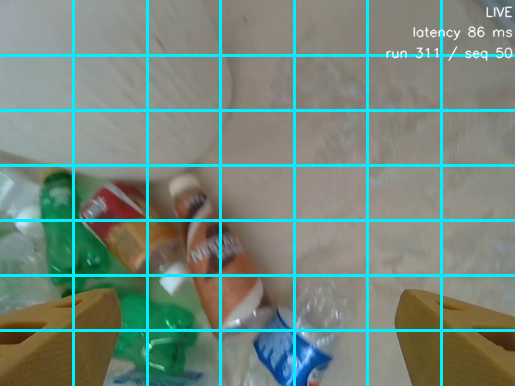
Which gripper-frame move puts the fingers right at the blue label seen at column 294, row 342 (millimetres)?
The fingertips need to go 29mm to the right, 149mm down and 103mm forward.

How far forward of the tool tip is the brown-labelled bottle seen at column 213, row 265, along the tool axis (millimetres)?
Close to 145mm.

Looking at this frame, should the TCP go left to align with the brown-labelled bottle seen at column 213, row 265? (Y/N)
Y

